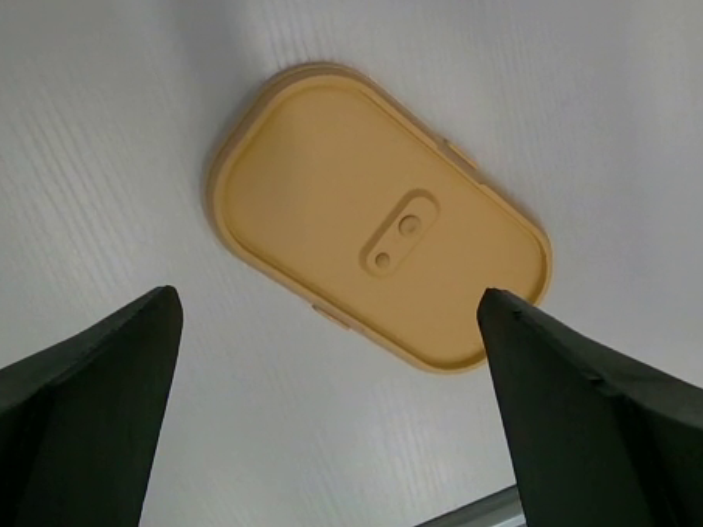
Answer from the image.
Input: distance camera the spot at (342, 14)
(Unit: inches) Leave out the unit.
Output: 10.0
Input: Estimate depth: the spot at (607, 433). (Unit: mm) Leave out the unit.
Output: 86
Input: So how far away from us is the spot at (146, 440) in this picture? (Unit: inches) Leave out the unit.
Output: 4.8
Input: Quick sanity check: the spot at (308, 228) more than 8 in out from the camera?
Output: Yep.
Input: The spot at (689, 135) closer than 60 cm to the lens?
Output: Yep.
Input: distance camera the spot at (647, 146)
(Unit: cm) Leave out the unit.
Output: 32.2
